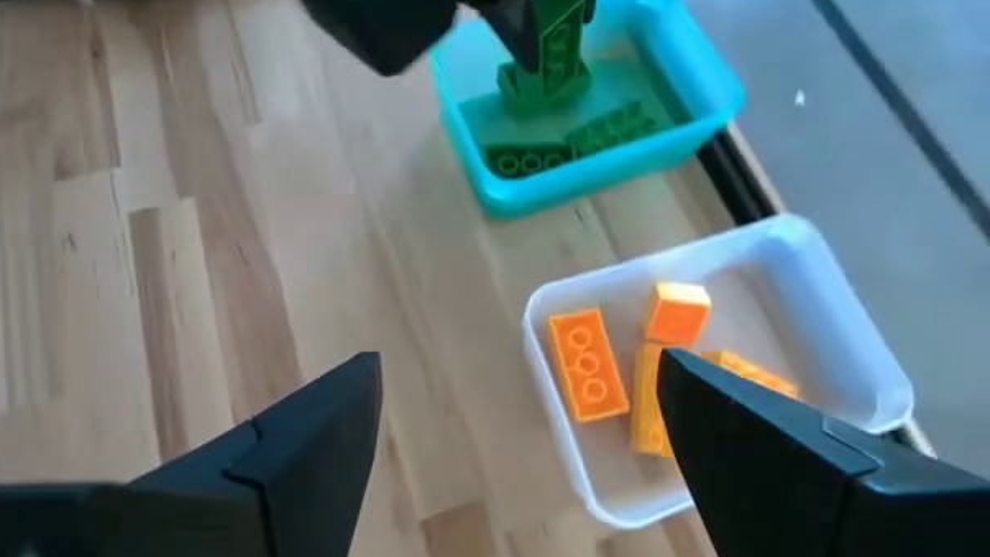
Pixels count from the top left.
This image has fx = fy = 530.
Q1. Compared with the yellow block near 678,309, is the green block near 517,161 down or up in the picture?
A1. up

Q2. From the viewpoint of the camera, is the yellow block near 678,309 to the right or left of the green block near 517,161?
A2. right

Q3. Which horizontal direction in the frame should the gripper slide to get away from the teal bin near 652,58?
A3. left

Q4. Toward the yellow block near 678,309, does the teal bin near 652,58 need to move up or down in the image?
A4. down

Q5. Does forward motion of 4 inches put the gripper's fingertips on the near side of the point level with the yellow block near 678,309?
A5. yes

